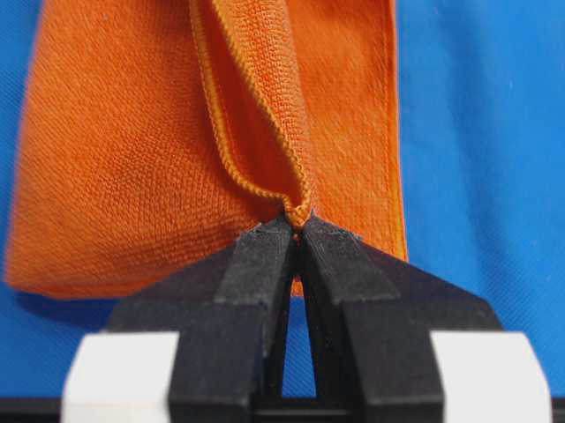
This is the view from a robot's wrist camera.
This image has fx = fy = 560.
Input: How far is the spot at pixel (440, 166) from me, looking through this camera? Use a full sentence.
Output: The estimated depth of the spot at pixel (440, 166) from the camera is 22 cm.
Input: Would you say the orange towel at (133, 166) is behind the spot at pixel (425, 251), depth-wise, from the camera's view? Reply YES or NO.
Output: NO.
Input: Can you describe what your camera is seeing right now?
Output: My black gripper with white pads is pinching the edge of an orange cloth that lies on a blue fabric-like surface.
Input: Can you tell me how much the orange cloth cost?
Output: No, I can't tell its price.
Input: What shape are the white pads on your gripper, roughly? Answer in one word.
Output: Rectangular
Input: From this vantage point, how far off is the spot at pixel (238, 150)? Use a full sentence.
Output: From the lens, the spot at pixel (238, 150) is about 17 cm away.
